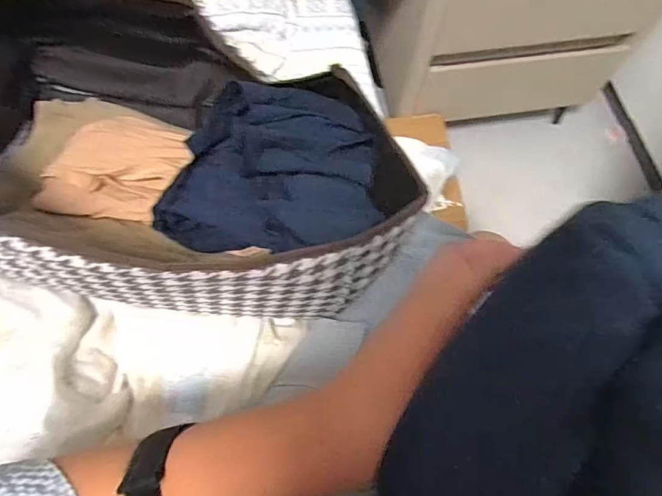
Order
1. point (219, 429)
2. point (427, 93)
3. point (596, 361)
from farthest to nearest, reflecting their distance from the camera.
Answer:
point (427, 93) > point (219, 429) > point (596, 361)

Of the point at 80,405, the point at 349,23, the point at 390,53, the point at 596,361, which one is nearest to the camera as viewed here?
the point at 596,361

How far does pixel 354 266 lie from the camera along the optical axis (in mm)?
393

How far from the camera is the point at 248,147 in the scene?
0.467 m

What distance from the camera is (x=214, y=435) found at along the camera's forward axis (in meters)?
0.230

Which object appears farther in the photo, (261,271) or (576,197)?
(576,197)

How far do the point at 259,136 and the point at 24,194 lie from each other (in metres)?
0.272

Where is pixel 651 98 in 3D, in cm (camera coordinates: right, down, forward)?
(79.2, -37.0, 115.4)

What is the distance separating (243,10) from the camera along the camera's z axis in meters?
0.638

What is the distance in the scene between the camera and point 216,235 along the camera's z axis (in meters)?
0.439

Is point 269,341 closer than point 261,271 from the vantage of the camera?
No

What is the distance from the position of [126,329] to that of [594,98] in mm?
1246

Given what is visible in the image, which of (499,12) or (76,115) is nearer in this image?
(76,115)

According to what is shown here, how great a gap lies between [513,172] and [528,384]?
124.2 cm

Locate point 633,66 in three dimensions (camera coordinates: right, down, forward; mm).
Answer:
(745, -448, 1150)

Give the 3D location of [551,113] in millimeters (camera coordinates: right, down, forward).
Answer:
(593, -364, 1262)

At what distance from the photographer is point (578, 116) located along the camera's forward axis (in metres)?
1.249

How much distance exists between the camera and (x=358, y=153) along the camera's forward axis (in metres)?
0.497

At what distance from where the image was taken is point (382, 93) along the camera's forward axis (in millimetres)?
1156

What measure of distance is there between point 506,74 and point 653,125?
38.2cm

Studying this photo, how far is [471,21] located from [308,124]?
1.769ft

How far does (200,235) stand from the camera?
442 mm

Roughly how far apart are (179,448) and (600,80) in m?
1.330
